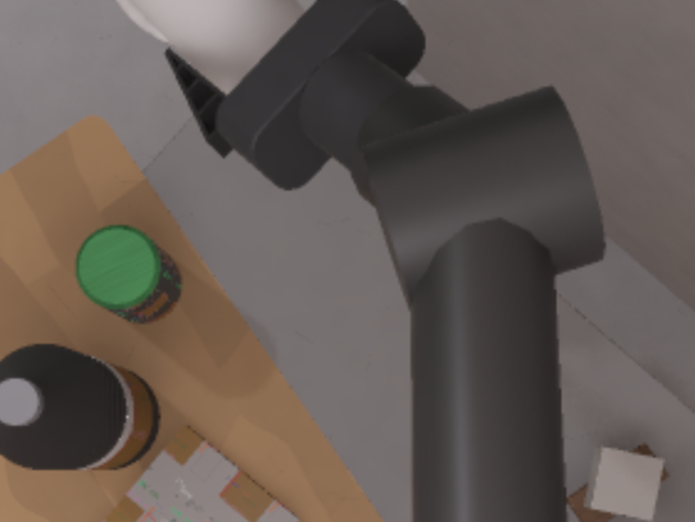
Prompt: Verify: the bottle at <68, 411> has smaller depth from the camera than the cube at <624, 483>. (Y/N)
Response: Y

Prompt: Of the two, the spot at <362, 48> and the spot at <545, 221>, which one is farther back?
Response: the spot at <362, 48>

Prompt: What's the depth to the spot at <532, 429>? (in mm) A rough figure will do.
Response: about 737 millimetres

Prompt: How far does the camera sit from the spot at <607, 194>? (in mm) A rough figure will do.
Response: about 1818 millimetres

Prompt: closest to cam between the spot at <53, 397> and the spot at <421, 171>?
Response: the spot at <421, 171>

Prompt: Find the distance between the spot at <325, 11> and the camera. (in mm) A rough figure will do.
Response: about 929 millimetres

Prompt: Next, the distance between the spot at <421, 171> and the bottle at <68, 411>. (in mm) A rough figure will do.
Response: about 372 millimetres

